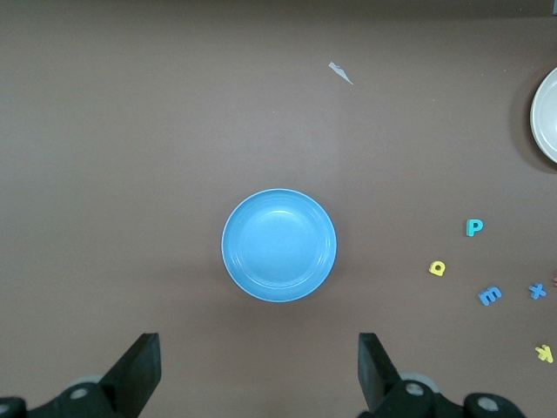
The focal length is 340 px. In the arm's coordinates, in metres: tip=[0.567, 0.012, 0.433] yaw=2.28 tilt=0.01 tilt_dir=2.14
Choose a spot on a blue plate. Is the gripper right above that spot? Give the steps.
Blue plate: at (279, 239)
Spot straight below the gripper: (273, 226)
Gap right in the image ≈ 0.010 m
Gap up in the image ≈ -0.023 m
Image right, in the arm's axes = (cos(yaw), sin(yaw)) = (cos(2.28), sin(2.28)) = (-0.651, 0.759)
Image up, in the arm's axes = (-sin(yaw), cos(yaw)) = (-0.759, -0.651)
Move = gap right · image right + gap up · image up = 0.010 · (-0.651, 0.759) + (-0.023) · (-0.759, -0.651) = (0.011, 0.023) m
Goal = tip + move = (0.567, 0.012) + (0.011, 0.023) = (0.578, 0.035) m
Length of the move = √(0.011² + 0.023²) = 0.025 m
Lined up (within 0.02 m)? 0.025 ≥ 0.02, so no
